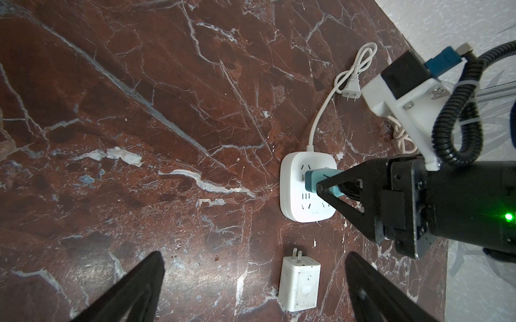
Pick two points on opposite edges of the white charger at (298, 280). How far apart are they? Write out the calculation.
Actual size ≈ 5.8 cm
Endpoints: (280, 278), (318, 283)
Size in the image = √((318 - 280)² + (283 - 278)²) = 38 px
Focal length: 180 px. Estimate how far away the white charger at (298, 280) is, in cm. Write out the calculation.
Depth = focal length · actual size / size in the image = 180 · 5.8 / 38 = 27.5 cm
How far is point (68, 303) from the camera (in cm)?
16.6
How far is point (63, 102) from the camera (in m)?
0.17
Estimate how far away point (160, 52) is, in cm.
20.9
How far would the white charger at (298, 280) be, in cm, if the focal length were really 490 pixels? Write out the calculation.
Depth = focal length · actual size / size in the image = 490 · 5.8 / 38 = 74.8 cm
